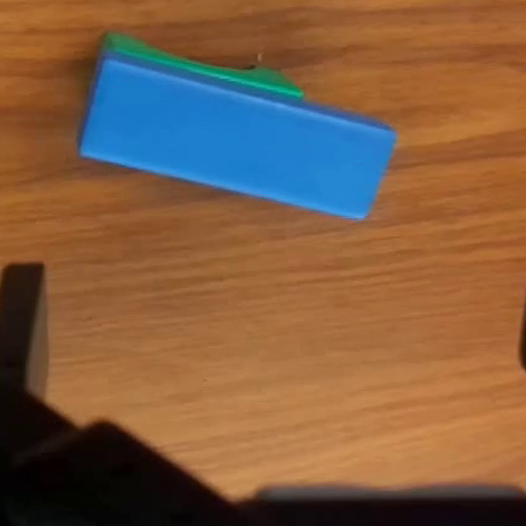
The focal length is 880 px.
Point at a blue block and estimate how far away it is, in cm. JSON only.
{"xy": [238, 139], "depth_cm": 24.8}
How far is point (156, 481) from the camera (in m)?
0.09
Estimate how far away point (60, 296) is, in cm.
30.7
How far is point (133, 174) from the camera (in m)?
0.29
